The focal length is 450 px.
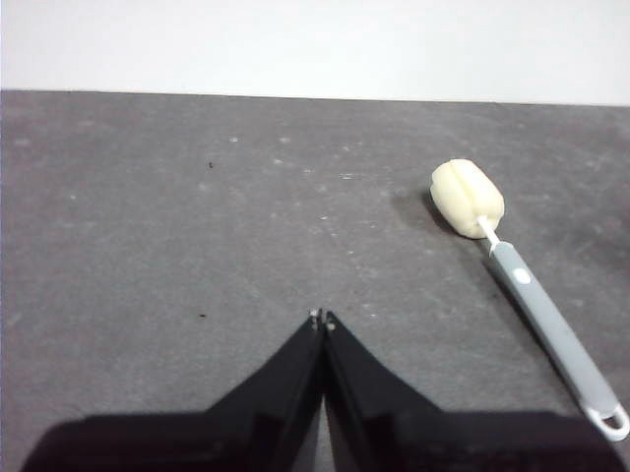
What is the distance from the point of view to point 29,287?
30.7 cm

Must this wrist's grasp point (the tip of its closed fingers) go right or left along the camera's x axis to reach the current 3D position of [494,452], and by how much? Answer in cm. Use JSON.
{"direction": "right", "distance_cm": 1.9}

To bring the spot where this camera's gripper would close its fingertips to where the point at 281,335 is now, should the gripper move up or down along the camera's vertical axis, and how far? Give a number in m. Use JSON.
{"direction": "down", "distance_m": 0.035}

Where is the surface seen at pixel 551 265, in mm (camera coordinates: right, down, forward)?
(200, 26, 392)

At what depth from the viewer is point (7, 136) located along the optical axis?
514 millimetres

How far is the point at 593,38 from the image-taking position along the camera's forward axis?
2.516 feet

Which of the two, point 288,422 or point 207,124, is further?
point 207,124

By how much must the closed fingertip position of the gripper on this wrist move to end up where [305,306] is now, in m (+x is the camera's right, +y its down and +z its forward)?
(-0.013, 0.020, 0.195)

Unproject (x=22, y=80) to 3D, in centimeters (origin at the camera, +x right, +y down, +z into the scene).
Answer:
(-43.6, -22.8, 64.9)

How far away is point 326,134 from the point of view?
0.61 meters

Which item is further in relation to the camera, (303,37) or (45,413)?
(303,37)

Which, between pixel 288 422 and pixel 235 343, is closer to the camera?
pixel 288 422

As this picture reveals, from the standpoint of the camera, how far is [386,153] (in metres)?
0.57

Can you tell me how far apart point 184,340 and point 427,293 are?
0.18m

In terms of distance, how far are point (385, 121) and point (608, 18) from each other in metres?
0.44

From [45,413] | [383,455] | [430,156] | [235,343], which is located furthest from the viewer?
[430,156]

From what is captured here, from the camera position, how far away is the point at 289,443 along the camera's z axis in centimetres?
8.0

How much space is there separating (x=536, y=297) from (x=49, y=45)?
697mm

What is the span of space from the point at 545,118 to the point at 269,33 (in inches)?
18.83

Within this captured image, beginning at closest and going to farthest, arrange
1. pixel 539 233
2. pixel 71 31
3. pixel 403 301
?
pixel 403 301 → pixel 539 233 → pixel 71 31

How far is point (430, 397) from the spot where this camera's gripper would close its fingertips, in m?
0.17

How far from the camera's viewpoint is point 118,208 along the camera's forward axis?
1.325 ft

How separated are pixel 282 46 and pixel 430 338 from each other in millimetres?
547

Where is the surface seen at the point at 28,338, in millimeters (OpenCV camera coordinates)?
(-178, 62, 271)

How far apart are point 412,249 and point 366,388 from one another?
1.038 feet

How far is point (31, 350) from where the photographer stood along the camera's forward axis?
0.863 feet

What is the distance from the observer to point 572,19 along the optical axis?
74.3cm
